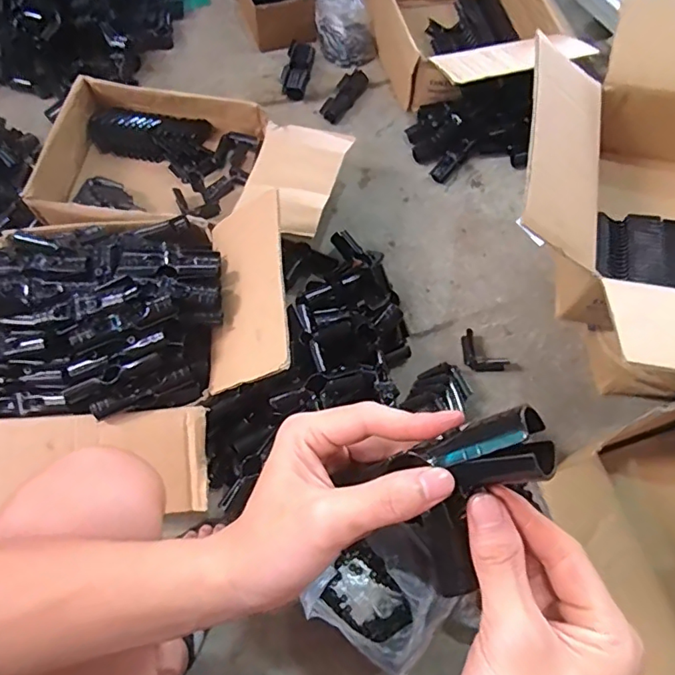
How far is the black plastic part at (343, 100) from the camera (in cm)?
109.2
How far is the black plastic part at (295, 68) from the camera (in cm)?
110.9
